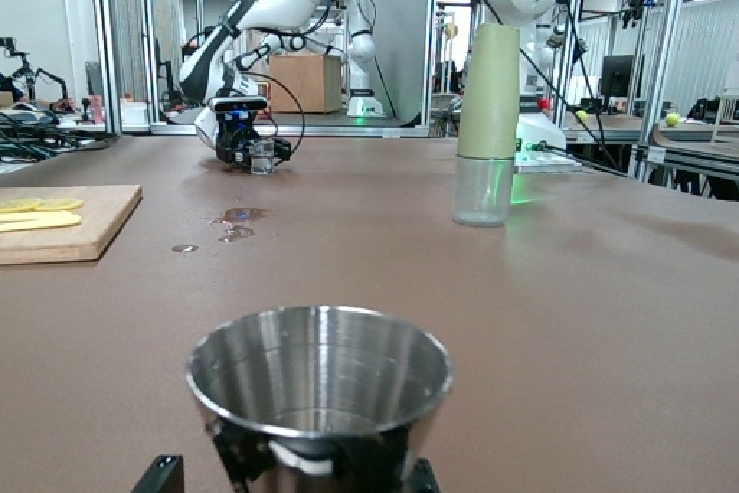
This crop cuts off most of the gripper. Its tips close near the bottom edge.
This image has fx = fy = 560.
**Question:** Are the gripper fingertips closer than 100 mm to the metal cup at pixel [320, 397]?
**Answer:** yes

